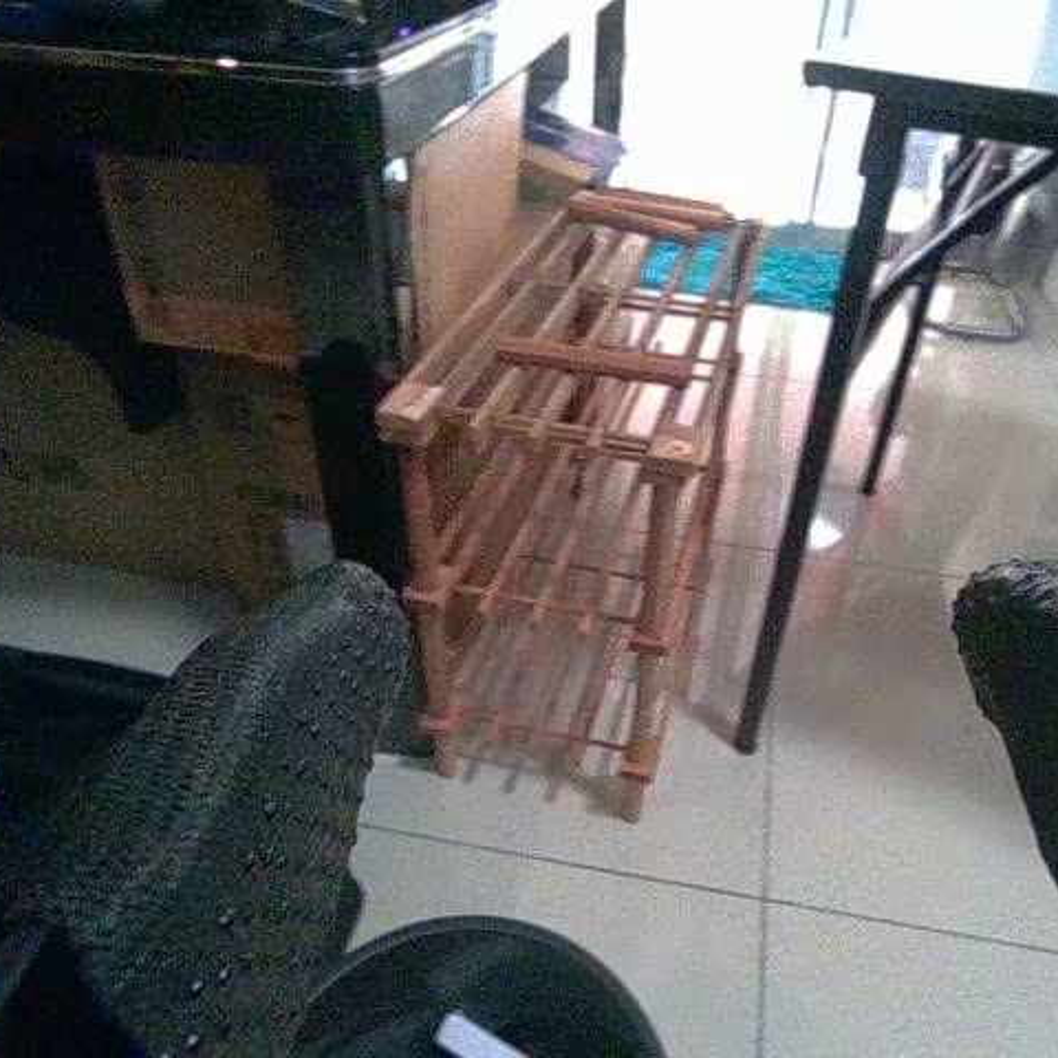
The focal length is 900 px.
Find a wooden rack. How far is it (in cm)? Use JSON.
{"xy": [556, 428], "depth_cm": 67.2}
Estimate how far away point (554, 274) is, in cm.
90.9
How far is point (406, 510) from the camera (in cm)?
72.7
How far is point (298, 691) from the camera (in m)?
0.076
